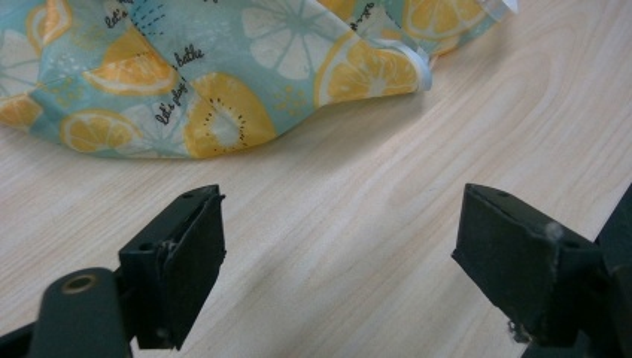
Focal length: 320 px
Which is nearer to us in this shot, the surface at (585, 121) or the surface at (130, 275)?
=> In the comparison between the surface at (585, 121) and the surface at (130, 275), the closer to the camera is the surface at (130, 275).
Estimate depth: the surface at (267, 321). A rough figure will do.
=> The estimated depth of the surface at (267, 321) from the camera is 12 centimetres.
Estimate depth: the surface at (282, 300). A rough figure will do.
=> The camera is separated from the surface at (282, 300) by 12 centimetres.
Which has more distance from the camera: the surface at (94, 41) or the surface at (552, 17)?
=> Comparing the surface at (94, 41) and the surface at (552, 17), the more distant object is the surface at (552, 17).
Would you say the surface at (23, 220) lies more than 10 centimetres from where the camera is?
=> yes
